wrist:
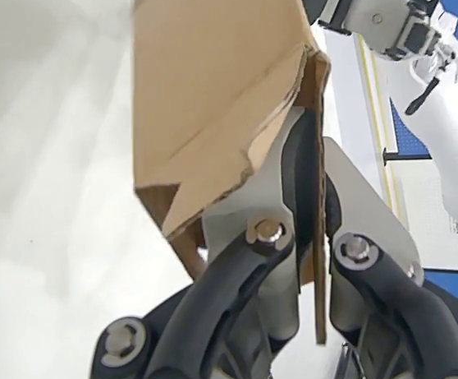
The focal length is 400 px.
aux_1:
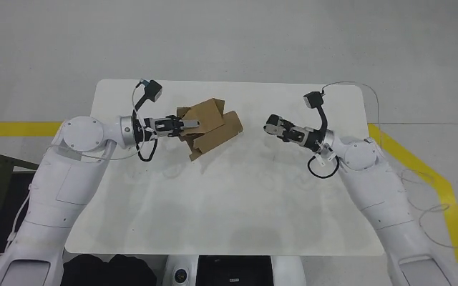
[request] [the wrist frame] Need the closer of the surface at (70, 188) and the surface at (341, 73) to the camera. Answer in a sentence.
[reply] The surface at (70, 188) is the nearer one.
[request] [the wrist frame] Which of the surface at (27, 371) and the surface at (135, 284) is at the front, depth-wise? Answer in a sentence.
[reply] The surface at (27, 371) is closest.
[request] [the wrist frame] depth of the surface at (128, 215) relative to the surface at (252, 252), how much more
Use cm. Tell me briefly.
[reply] Around 23.0 cm deeper.
